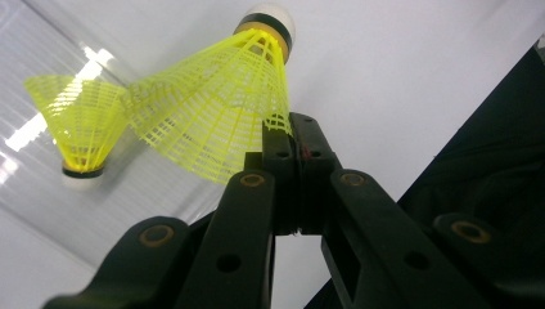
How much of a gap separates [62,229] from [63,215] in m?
0.012

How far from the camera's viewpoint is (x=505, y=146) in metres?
0.340

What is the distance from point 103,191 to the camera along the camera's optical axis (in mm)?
229

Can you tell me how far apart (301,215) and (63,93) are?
0.192 meters

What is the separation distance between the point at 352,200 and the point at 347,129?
7.79 inches

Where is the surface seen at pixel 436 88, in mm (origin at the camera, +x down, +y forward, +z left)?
(-64, 268, -160)

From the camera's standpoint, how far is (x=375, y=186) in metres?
0.077

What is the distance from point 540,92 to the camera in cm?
33.1

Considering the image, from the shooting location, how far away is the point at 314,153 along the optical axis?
0.090 m

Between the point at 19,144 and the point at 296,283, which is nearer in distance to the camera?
the point at 19,144

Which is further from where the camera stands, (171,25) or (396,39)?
(396,39)

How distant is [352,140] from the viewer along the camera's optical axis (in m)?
0.261

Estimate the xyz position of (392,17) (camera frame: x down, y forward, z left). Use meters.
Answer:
(-0.124, 0.251, -0.110)

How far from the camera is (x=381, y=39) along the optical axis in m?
0.252

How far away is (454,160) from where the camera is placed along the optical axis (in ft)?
1.167

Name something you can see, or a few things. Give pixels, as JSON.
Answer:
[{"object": "yellow shuttlecock", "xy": [219, 106]}]

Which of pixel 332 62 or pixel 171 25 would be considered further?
pixel 332 62

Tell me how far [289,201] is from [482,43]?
0.298 metres
